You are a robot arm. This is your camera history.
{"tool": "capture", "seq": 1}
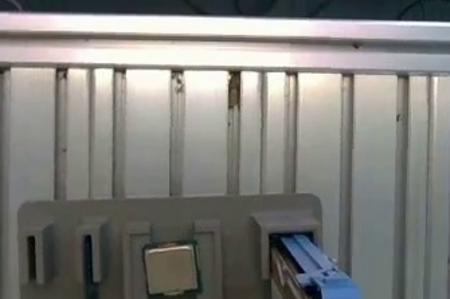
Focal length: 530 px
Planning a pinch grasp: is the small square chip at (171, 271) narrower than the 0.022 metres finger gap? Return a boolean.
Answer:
False
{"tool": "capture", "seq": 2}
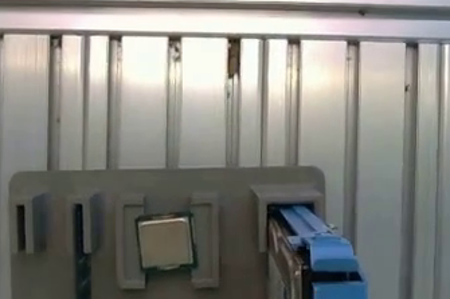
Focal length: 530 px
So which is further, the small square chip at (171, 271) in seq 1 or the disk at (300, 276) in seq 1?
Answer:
Comparing how far the small square chip at (171, 271) in seq 1 and the disk at (300, 276) in seq 1 are from the camera, the farther is the small square chip.
